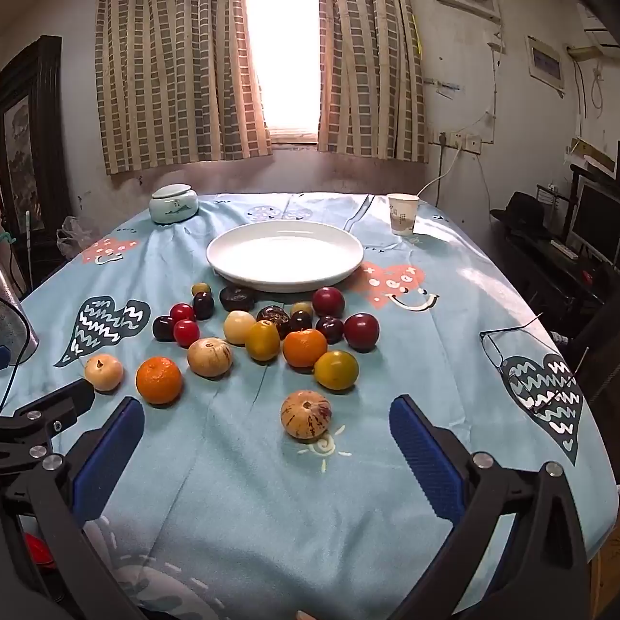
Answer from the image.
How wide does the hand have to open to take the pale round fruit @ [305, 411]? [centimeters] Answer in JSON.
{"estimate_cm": 4.1}
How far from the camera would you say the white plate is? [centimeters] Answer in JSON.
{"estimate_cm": 50.8}
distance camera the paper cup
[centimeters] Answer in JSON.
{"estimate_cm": 54.1}
